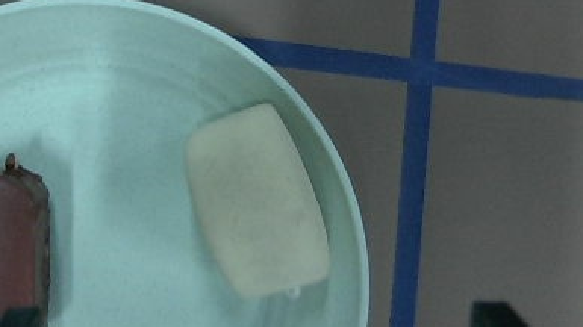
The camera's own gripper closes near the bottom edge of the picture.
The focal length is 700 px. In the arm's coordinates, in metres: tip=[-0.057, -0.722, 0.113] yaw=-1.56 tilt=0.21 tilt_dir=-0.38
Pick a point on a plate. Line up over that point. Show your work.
Plate: at (93, 87)
Going straight down, the gripper lands at: (217, 262)
Error right in the picture ≈ -0.043 m
Error up in the picture ≈ 0.060 m
Picture right, in the arm's axes = (cos(yaw), sin(yaw)) = (cos(-1.56), sin(-1.56)) = (0.011, -1.000)
Picture up, in the arm's axes = (-sin(yaw), cos(yaw)) = (1.000, 0.011)
Move = error right × picture right + error up × picture up = -0.043 × (0.011, -1.000) + 0.060 × (1.000, 0.011) = (0.060, 0.044) m
Goal = tip + move = (-0.057, -0.722) + (0.060, 0.044) = (0.003, -0.678) m
Distance to move = √(0.060² + 0.044²) = 0.074 m
Lined up before moving (within 0.02 m)? 0.074 ≥ 0.02, so no
